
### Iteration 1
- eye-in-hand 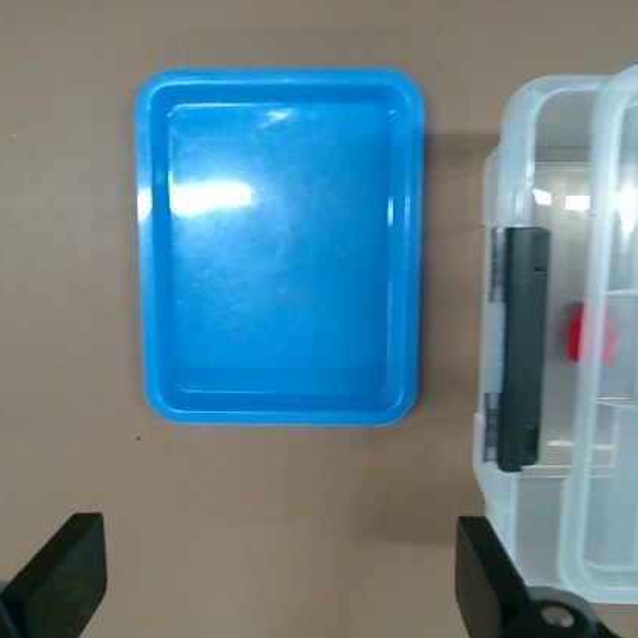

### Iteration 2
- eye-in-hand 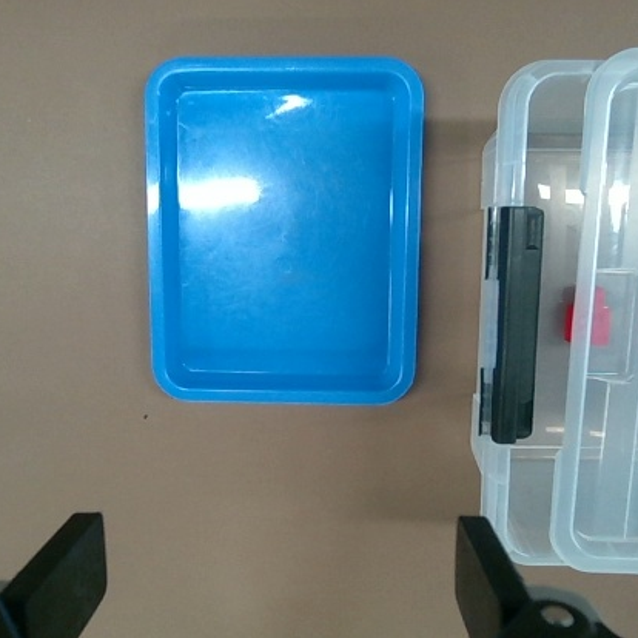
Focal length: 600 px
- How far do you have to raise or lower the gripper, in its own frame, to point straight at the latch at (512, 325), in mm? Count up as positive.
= 38
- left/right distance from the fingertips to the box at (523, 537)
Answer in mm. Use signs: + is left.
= -181
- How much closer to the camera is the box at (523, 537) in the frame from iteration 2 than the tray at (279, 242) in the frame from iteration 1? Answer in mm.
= 94
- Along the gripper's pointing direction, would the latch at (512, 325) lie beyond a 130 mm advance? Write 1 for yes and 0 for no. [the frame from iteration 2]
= 1
